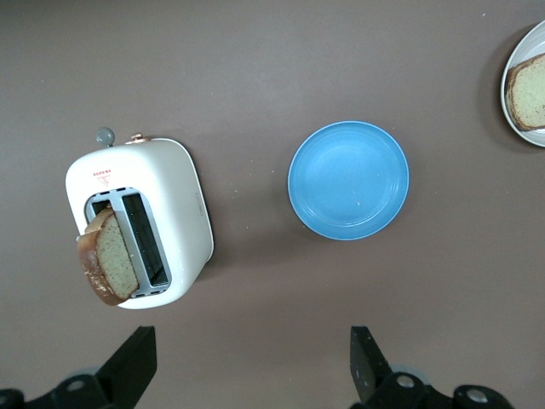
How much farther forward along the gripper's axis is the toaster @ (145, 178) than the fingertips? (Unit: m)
0.253 meters
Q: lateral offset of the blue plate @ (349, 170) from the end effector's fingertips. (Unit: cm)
right: 13.4 centimeters
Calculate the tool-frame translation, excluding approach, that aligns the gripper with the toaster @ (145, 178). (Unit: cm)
left: 15.2 centimeters and up: 7.7 centimeters
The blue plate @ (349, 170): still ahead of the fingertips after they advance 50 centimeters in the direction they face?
no
